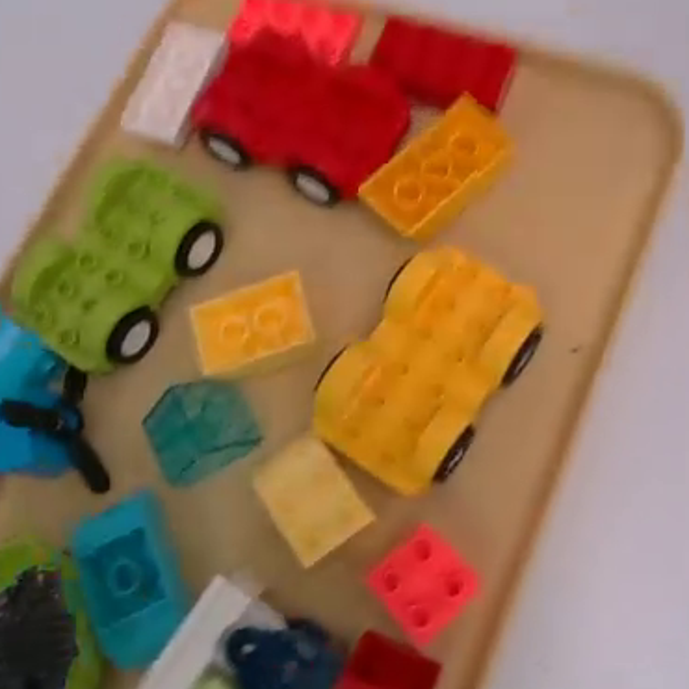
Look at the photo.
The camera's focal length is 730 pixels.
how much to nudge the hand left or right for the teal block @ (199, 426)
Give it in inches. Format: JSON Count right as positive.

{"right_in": -2.8}

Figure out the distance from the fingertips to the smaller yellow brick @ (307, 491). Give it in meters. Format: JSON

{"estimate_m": 0.193}

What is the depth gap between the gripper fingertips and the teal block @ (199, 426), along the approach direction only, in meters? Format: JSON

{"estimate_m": 0.179}

